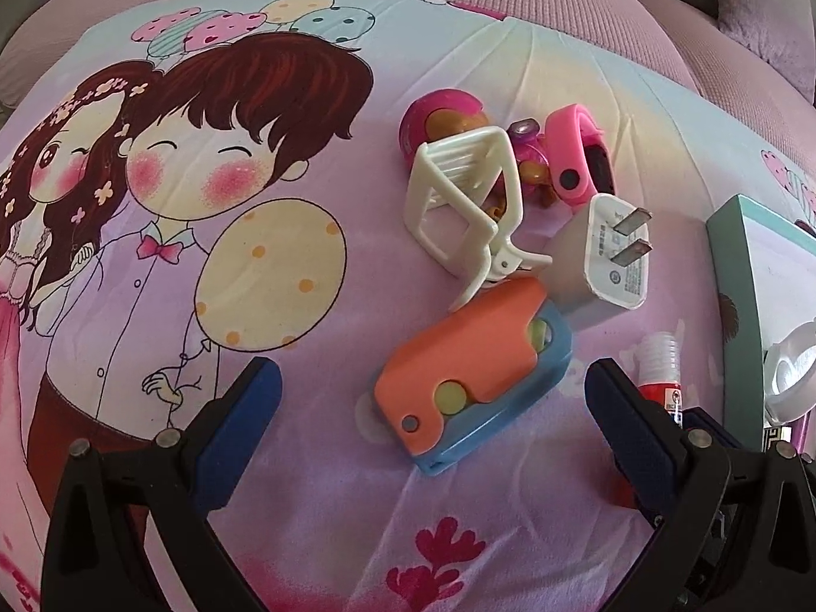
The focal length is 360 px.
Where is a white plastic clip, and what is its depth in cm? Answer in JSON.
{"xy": [457, 170], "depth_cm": 10.7}
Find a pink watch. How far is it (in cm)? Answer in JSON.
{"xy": [578, 159], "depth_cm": 12.7}
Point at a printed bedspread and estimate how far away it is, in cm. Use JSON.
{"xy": [188, 204], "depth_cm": 13.6}
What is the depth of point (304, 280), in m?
0.13
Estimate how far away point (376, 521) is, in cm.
9.6
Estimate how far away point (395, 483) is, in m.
0.10
